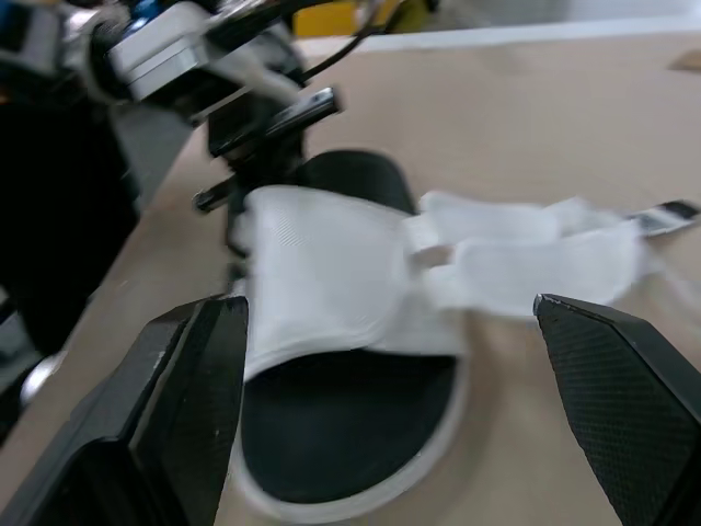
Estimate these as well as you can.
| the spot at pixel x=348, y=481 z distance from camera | 5.7 in |
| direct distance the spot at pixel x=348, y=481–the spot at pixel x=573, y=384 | 3.6 in |
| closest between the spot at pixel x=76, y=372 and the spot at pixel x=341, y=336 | the spot at pixel x=341, y=336 |
